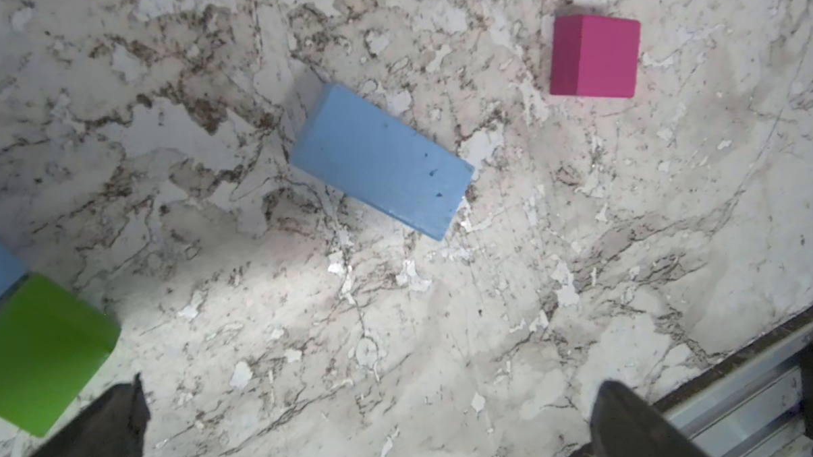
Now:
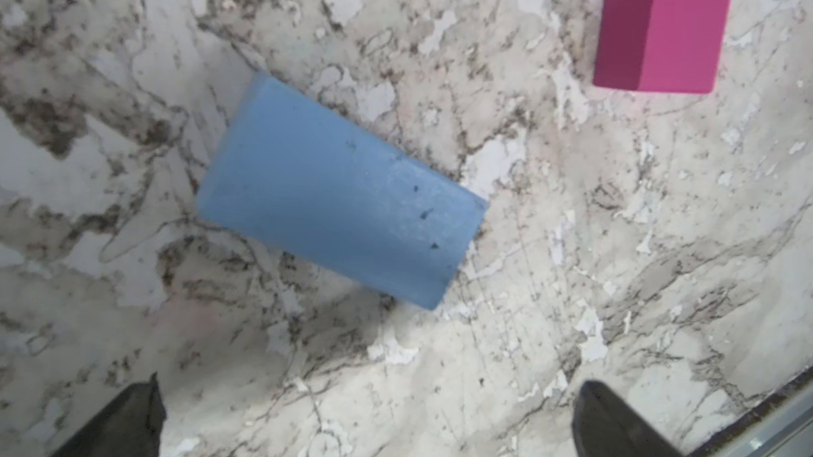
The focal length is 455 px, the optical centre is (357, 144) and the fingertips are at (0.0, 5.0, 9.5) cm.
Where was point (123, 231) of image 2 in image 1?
[243, 182]
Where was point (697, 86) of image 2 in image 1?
[621, 92]
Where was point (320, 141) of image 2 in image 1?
[366, 122]
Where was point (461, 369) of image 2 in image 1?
[464, 300]
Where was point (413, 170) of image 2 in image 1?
[424, 142]
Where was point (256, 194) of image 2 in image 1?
[328, 155]
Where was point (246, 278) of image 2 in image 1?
[316, 218]
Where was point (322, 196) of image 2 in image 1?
[367, 158]
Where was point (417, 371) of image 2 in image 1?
[432, 298]
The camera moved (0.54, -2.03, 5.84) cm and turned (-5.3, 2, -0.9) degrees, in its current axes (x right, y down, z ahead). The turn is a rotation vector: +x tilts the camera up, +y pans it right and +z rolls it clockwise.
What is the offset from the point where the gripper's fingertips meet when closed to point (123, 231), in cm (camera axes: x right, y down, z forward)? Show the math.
Same point in image 1: (243, 182)
Lens distortion: small
With the camera's turn undone = (243, 182) rotated by (5.3, -2, 0.9) degrees = (226, 138)
Disparity in x = 226 - 123 = 103 px
Pixels from centre = 226 - 357 = -131 px
Depth = (focal length · move right - pixels from centre · move ahead) / disparity = (455 · 0.54 - (-131) · 5.84) / 103 = (245.7 - (-765.04)) / 103 = 1010.74 / 103 = 9.8 cm
Right of the camera = (x - centre x) · depth / focal length = (123 - 357) · 9.8 / 455 = -5.0 cm
Down from the camera = (y - centre y) · depth / focal length = (231 - 144) · 9.8 / 455 = 1.9 cm
From the fingertips = (right, down, depth) - fingertips = (-5.0, 1.9, 9.8) - (0.0, 5.0, 9.5) = (-5.0, -3.1, 0.3) cm
Between the fingers? no
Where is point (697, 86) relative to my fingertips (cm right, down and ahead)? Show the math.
Same point in image 1: (621, 92)
Lens distortion: small
With the camera's turn undone = (621, 92) rotated by (5.3, -2, 0.9) degrees = (605, 54)
Disparity in x = 605 - 697 = -92 px
Pixels from centre = 605 - 357 = 248 px
Depth = (focal length · move right - pixels from centre · move ahead) / disparity = (455 · 0.54 - 248 · 5.84) / (-92) = (245.7 - 1448.32) / (-92) = -1202.62 / (-92) = 13.1 cm
Right of the camera = (x - centre x) · depth / focal length = (697 - 357) · 13.1 / 455 = 9.8 cm
Down from the camera = (y - centre y) · depth / focal length = (86 - 144) · 13.1 / 455 = -1.7 cm
From the fingertips = (right, down, depth) - fingertips = (9.8, -1.7, 13.1) - (0.0, 5.0, 9.5) = (9.8, -6.7, 3.6) cm
Between the fingers? no
